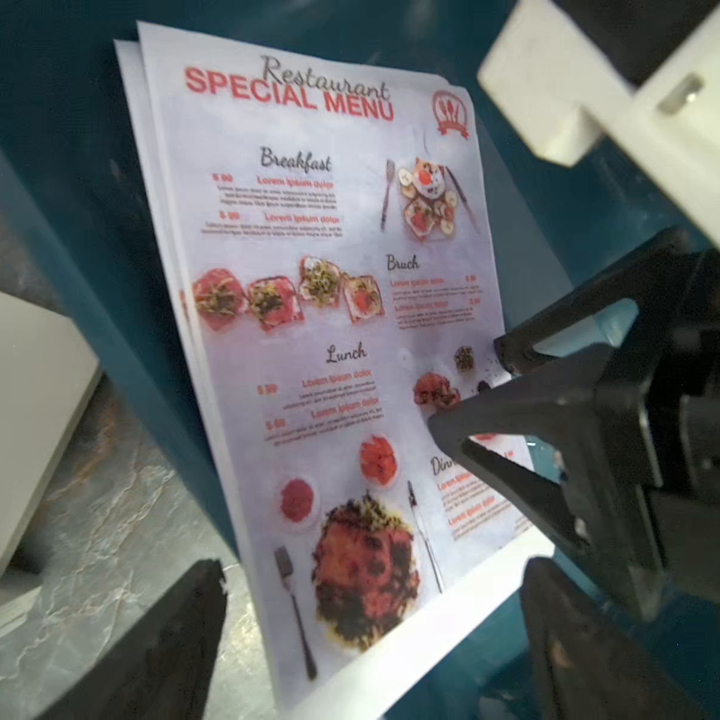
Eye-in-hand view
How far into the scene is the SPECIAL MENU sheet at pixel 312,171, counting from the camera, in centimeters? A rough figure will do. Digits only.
16
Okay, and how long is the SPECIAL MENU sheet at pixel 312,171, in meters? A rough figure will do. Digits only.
0.21
